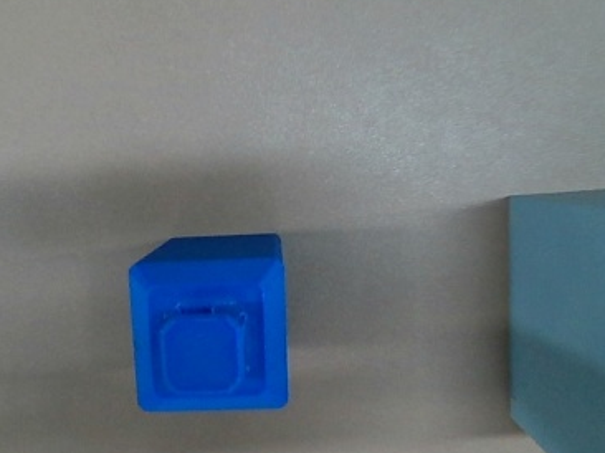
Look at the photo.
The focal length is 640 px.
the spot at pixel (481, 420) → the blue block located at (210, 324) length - 14.0 centimetres
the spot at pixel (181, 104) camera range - 24.5 centimetres
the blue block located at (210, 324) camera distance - 17.4 centimetres
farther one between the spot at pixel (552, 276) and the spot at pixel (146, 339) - the spot at pixel (552, 276)
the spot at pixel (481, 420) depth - 26.0 centimetres
